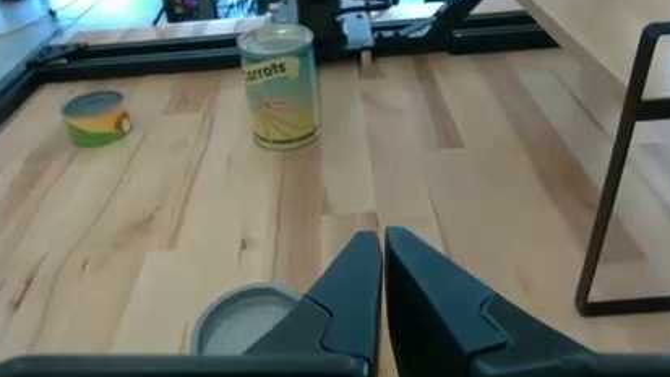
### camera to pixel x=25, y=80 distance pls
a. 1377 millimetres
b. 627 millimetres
b

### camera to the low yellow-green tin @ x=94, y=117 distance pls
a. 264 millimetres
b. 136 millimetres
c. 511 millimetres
c

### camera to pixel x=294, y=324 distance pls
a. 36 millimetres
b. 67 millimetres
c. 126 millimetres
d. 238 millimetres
b

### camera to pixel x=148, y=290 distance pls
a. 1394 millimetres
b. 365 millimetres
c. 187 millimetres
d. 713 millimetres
b

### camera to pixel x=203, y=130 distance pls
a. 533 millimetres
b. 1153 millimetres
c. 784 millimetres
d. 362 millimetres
a

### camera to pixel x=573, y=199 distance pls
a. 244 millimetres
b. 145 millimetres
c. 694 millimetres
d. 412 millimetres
d

